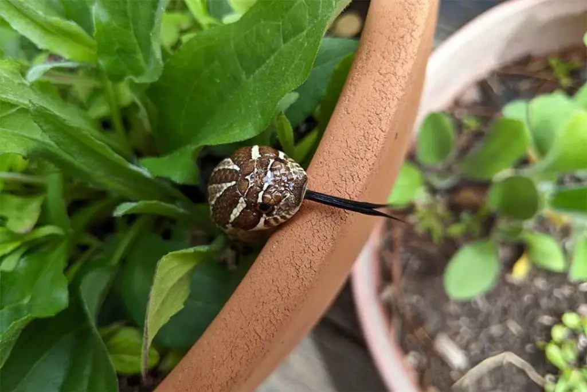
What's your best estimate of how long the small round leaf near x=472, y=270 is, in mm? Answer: 27
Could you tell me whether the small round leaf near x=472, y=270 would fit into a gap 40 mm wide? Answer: Yes
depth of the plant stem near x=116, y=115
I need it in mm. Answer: 252
